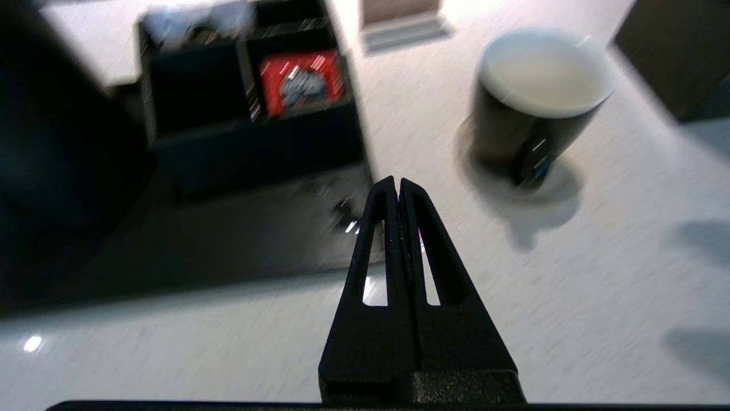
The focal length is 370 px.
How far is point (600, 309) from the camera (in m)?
0.269
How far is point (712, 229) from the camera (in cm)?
29.9
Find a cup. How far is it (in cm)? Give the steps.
Position in the image: (546, 83)
Edges: (481, 57), (579, 134)
Span in pixels = sqrt((579 - 481)**2 + (134 - 57)**2) = 125 px
Actual span ~ 8.8 cm
Depth = focal length * actual span / span in pixels = 370 * 8.8 / 125 = 26.0 cm
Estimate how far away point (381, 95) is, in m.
0.386
